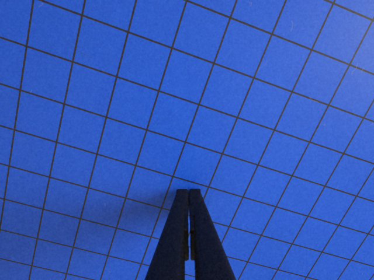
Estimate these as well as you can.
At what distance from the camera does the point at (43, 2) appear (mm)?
It's about 120 mm away.
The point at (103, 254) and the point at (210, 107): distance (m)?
About 0.118 m apart.
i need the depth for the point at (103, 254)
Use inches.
The point at (103, 254) sits about 6.6 in away.
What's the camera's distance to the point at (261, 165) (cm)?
About 15.1 cm.
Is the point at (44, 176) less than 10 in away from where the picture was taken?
Yep
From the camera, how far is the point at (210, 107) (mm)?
About 139 mm.
